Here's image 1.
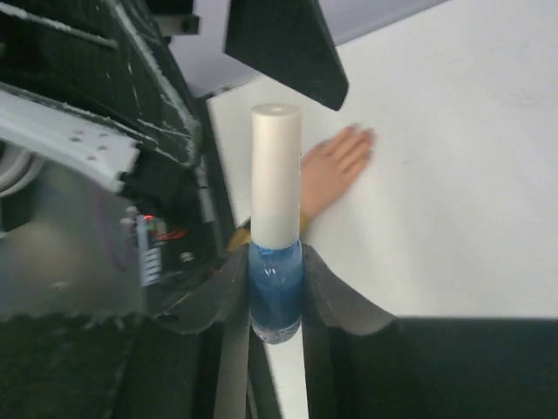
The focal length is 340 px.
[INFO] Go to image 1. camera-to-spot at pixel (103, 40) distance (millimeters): 91
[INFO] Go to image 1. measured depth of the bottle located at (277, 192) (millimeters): 105
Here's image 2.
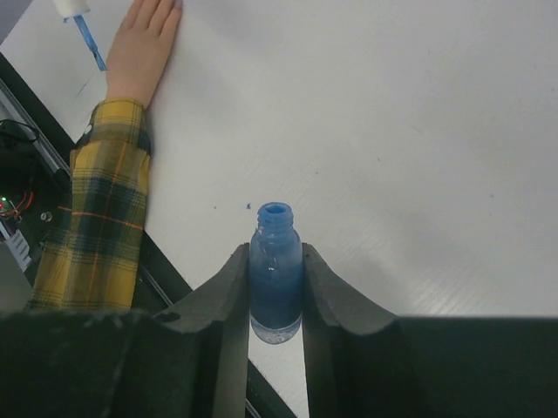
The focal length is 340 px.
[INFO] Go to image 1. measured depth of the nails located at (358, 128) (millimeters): 549
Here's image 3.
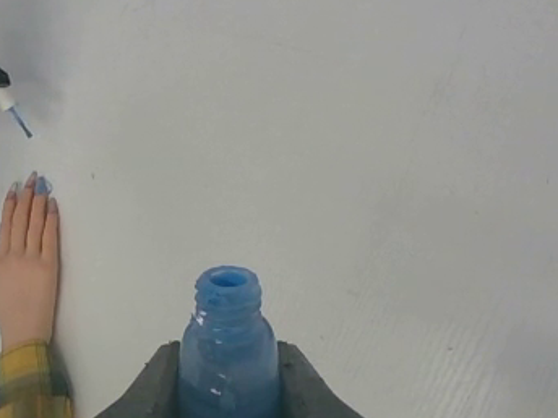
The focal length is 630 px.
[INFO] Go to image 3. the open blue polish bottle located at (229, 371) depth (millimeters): 110
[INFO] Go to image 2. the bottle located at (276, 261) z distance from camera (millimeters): 113
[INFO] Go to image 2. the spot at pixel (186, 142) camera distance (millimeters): 391
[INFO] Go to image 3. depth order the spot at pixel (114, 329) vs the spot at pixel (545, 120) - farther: spot at pixel (114, 329)
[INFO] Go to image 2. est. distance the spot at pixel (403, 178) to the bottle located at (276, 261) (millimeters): 229
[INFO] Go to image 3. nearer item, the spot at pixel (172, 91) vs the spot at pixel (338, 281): spot at pixel (338, 281)
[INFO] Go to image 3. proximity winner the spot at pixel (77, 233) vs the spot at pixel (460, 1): spot at pixel (460, 1)
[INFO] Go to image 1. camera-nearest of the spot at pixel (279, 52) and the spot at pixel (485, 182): spot at pixel (279, 52)
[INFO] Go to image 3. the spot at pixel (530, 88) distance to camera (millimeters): 482
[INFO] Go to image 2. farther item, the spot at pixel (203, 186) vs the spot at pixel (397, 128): spot at pixel (203, 186)
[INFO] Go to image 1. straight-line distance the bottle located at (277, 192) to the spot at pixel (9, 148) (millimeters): 782
